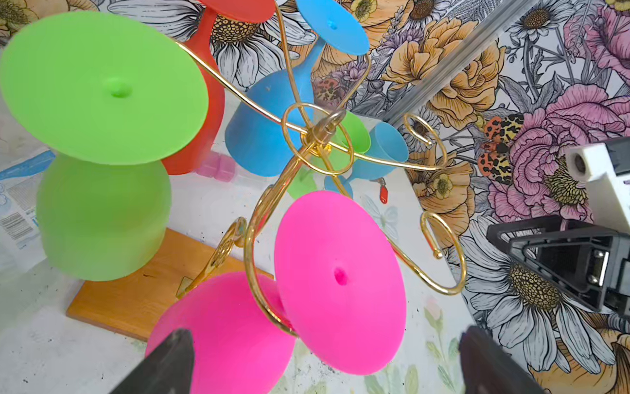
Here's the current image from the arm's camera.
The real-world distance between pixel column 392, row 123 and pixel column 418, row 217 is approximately 312 mm.
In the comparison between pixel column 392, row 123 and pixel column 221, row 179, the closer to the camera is pixel column 221, row 179.
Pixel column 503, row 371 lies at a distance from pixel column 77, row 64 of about 186 mm.
